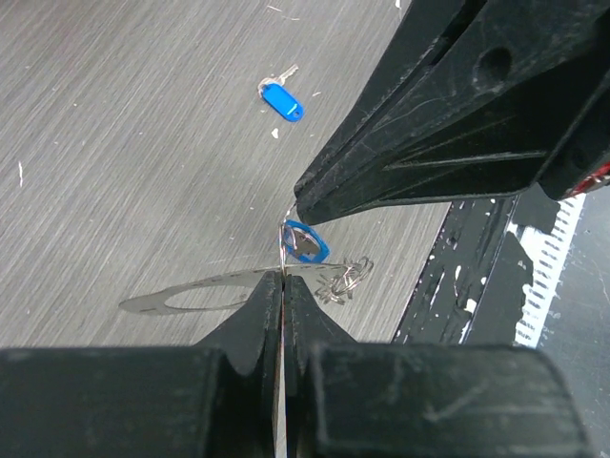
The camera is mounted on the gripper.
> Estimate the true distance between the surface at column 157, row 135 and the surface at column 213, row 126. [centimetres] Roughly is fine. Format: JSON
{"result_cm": 5}
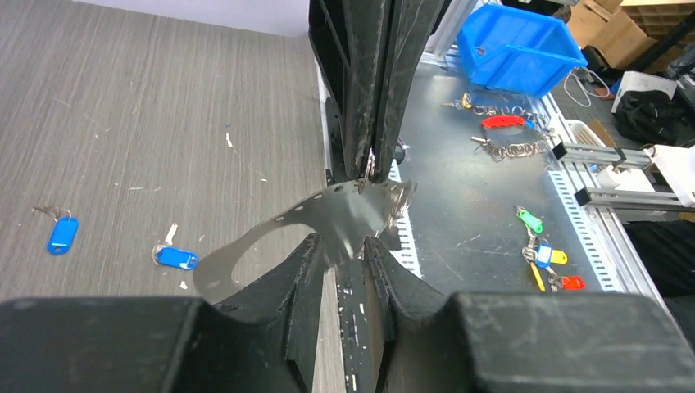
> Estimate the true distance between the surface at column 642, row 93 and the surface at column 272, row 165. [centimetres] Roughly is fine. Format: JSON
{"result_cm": 297}
